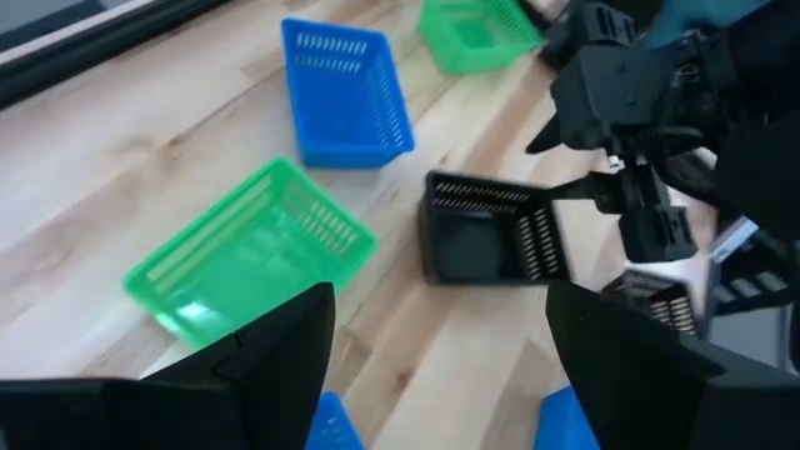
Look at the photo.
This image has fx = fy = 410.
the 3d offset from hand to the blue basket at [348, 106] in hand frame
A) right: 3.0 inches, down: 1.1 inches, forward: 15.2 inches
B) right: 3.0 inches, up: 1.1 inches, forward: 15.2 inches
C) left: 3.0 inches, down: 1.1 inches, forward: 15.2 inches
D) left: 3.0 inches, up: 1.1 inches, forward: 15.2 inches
D
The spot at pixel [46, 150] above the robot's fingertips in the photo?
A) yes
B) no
A
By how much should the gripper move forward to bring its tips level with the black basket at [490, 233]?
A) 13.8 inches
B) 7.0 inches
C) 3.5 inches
A
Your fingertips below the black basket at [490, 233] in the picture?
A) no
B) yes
B
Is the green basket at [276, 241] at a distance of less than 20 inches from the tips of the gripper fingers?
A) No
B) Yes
B
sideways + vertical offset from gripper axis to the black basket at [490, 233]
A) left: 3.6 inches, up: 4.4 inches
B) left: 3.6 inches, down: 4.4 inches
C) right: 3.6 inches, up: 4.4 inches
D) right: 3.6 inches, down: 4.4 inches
D
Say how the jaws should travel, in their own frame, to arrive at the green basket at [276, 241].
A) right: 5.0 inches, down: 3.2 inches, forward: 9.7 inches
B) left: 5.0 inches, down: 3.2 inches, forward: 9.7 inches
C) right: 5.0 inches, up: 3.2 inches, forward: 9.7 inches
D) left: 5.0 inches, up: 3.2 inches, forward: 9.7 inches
B
